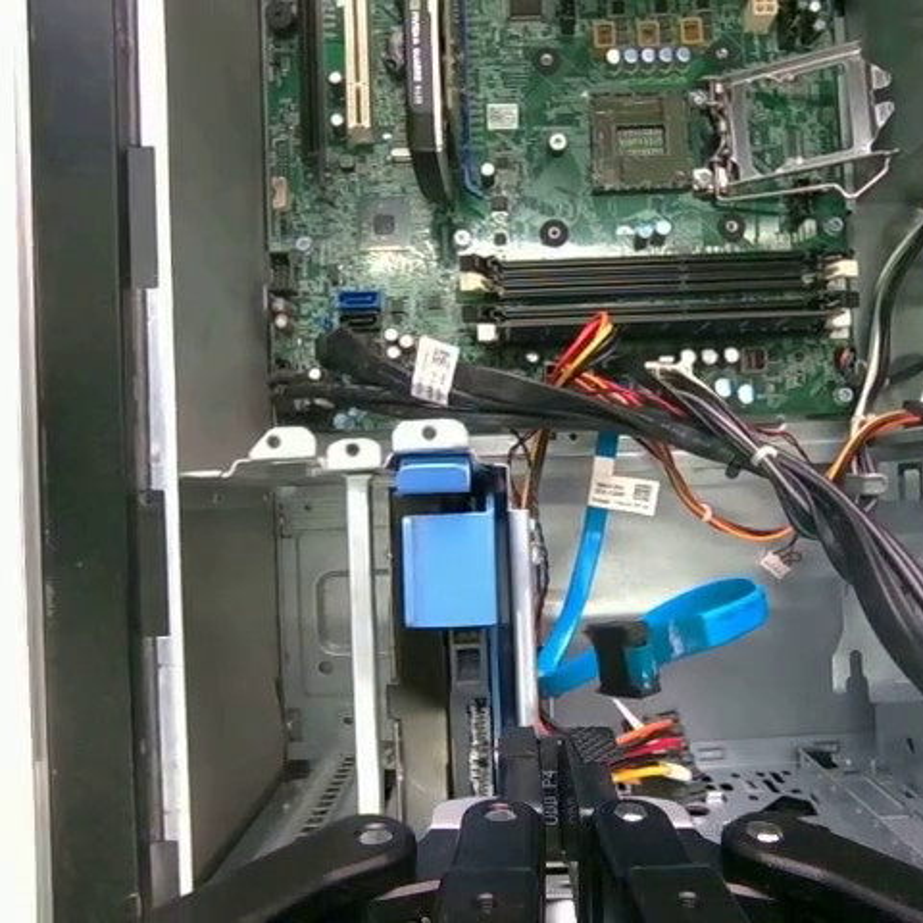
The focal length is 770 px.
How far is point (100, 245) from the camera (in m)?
0.16
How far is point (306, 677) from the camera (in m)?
0.33
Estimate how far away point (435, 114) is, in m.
0.25
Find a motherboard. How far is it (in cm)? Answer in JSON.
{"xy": [497, 172], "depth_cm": 32.1}
